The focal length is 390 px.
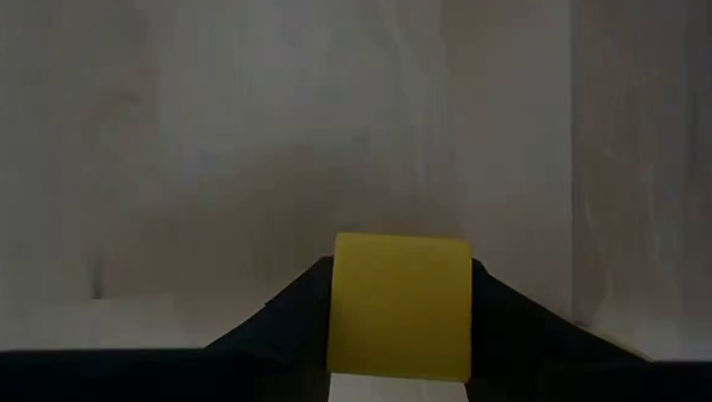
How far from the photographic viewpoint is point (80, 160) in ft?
0.361

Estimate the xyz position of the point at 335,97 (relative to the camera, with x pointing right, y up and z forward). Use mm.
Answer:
(-6, 31, 118)

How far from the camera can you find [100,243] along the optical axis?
11.2cm

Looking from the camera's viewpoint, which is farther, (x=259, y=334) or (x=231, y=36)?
(x=231, y=36)

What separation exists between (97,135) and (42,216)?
28mm

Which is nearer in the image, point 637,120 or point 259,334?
point 259,334

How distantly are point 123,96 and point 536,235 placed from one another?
13.3 centimetres

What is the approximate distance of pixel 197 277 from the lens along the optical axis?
116 mm

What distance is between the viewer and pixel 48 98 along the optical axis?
108 mm

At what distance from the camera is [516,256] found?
129 mm

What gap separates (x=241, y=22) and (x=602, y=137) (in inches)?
4.75

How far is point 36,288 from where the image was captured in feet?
0.362

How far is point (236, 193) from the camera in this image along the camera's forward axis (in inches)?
4.57

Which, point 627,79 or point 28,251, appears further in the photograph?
point 627,79

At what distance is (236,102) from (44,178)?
58mm

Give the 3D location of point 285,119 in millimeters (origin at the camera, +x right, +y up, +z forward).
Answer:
(-21, 24, 117)

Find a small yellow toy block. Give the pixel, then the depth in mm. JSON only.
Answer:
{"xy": [401, 306], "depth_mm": 81}

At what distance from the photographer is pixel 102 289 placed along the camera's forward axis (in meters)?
0.113
